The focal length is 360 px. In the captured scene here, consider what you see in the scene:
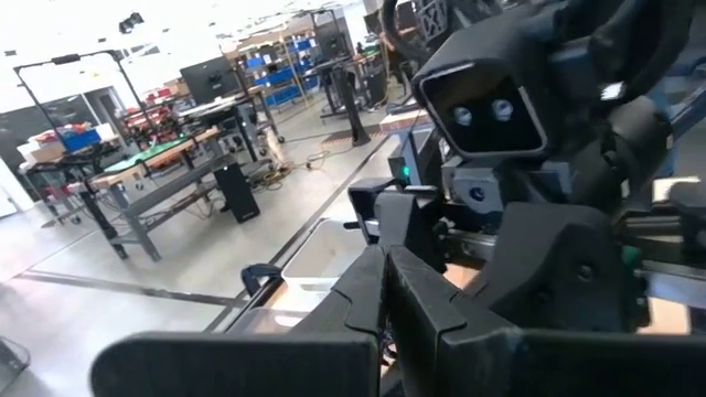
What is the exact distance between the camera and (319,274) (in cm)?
71.0

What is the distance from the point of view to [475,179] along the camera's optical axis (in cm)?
14.0

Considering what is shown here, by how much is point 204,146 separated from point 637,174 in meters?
4.263

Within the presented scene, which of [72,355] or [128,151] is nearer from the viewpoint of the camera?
[72,355]

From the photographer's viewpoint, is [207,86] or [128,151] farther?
[207,86]

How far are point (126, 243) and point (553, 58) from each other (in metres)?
4.195

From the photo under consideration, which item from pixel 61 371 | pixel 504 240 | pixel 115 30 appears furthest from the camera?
pixel 115 30

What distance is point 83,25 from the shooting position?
15.083 feet

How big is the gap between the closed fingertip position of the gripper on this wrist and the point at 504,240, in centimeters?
4.0

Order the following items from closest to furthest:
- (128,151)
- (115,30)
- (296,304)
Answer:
(296,304) → (128,151) → (115,30)

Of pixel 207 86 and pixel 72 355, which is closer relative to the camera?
pixel 72 355

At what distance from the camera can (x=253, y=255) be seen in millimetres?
2932

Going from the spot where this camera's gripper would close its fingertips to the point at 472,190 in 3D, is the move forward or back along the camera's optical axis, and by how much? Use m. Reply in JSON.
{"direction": "forward", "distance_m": 0.037}

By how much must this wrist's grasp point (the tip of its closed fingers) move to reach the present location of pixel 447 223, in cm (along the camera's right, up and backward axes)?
(3.3, 0.9, -6.0)

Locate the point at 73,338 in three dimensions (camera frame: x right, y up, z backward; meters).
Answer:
(-2.053, -0.990, -2.569)

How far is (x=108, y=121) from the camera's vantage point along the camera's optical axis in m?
4.381

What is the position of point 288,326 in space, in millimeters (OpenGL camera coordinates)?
(-101, -188, -535)

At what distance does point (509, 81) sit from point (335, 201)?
333.8 cm

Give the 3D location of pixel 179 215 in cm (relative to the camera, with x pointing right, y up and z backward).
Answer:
(-214.6, -16.6, -433.2)

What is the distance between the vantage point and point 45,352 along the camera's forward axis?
2.508m

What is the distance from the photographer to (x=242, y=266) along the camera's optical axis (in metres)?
2.810

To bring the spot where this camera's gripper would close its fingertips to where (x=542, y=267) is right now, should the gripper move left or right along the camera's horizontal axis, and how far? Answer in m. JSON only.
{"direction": "right", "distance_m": 0.044}

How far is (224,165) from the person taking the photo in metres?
3.525

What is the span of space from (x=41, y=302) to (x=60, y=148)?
1683 millimetres

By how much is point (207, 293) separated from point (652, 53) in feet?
9.243

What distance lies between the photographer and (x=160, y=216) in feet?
11.681

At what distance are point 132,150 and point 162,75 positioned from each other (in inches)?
73.55
